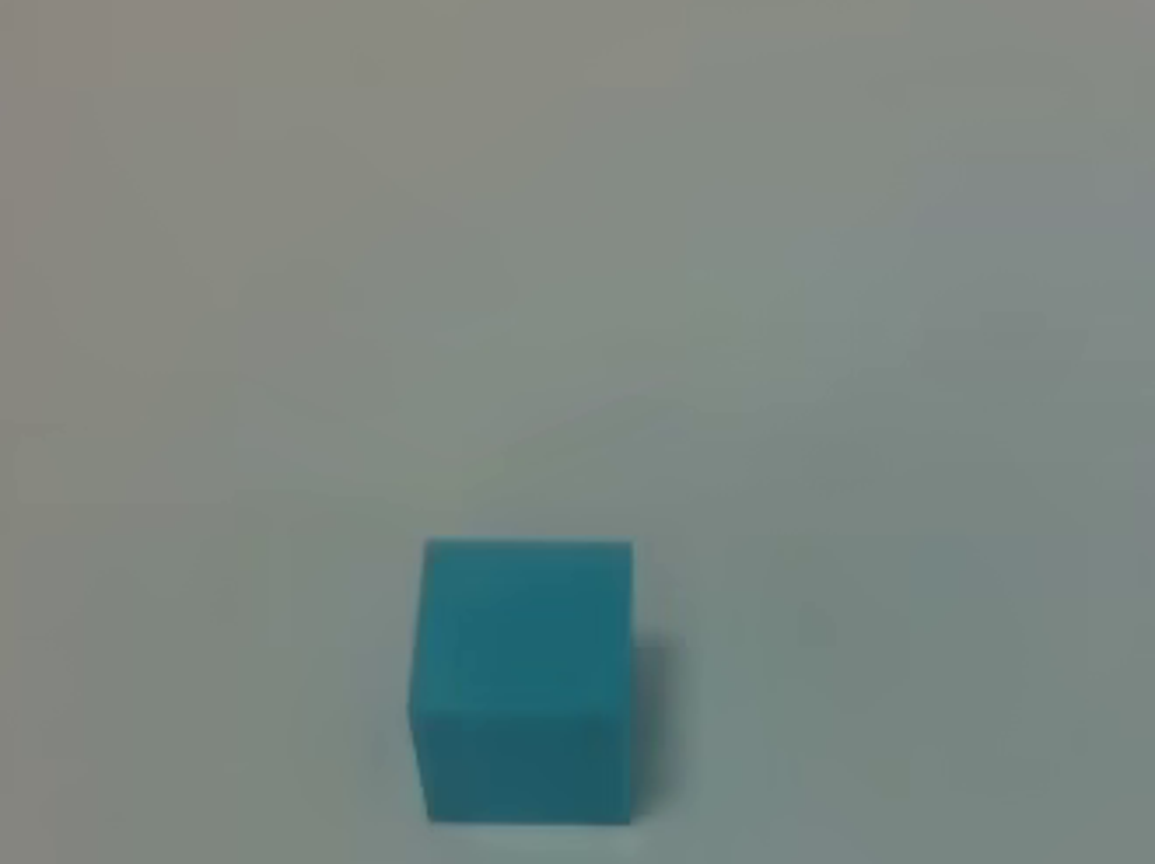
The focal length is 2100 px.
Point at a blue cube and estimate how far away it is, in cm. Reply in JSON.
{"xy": [530, 680], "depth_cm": 35.8}
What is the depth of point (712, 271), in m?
0.489
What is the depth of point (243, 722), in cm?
40.6
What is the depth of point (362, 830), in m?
0.390
